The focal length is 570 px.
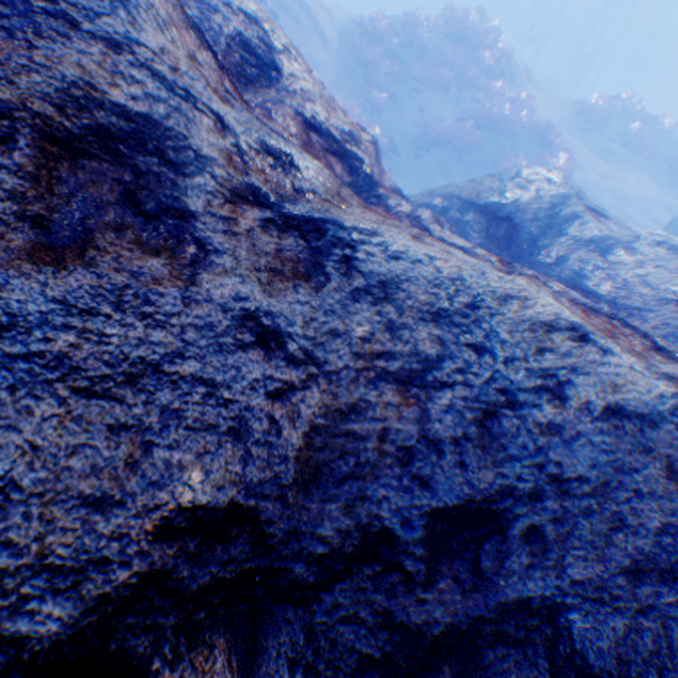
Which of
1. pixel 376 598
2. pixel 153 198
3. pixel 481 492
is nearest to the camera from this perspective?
pixel 153 198

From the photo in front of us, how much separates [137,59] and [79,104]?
48 cm

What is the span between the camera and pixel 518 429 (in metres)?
2.85

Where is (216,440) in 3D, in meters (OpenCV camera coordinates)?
(-0.46, 0.36, 2.08)

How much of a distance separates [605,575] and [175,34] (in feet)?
10.9

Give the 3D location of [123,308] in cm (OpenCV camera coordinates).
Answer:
(-79, -11, 199)

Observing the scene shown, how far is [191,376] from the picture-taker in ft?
6.80

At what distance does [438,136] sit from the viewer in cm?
2019

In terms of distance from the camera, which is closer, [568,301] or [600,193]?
[568,301]

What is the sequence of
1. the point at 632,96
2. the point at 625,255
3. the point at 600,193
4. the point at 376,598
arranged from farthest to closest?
the point at 632,96
the point at 600,193
the point at 625,255
the point at 376,598

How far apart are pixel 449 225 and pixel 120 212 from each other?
6.12 meters

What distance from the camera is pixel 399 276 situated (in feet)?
9.64

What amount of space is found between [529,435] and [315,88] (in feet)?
12.8

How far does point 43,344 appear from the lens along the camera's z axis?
1.76 meters

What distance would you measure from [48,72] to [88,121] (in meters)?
0.25

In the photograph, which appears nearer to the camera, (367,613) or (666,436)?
(367,613)

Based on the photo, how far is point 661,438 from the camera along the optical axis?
9.99ft

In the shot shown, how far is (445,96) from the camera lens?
69.6ft

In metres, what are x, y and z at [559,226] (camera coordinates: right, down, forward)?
(3.09, -1.66, 8.61)

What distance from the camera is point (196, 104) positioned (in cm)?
264

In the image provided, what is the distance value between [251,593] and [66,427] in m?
0.97

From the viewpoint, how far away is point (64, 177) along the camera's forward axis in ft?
6.53

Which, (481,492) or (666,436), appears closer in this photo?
(481,492)
